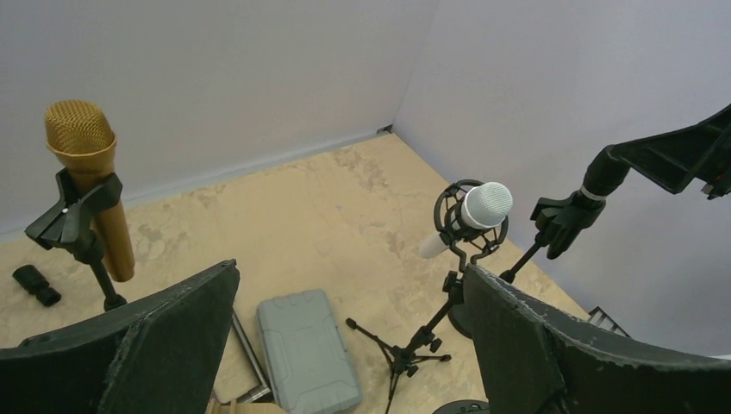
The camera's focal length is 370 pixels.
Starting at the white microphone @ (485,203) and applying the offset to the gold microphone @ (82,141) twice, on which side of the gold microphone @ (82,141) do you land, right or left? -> left
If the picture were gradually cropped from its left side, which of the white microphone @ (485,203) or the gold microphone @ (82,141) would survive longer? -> the white microphone
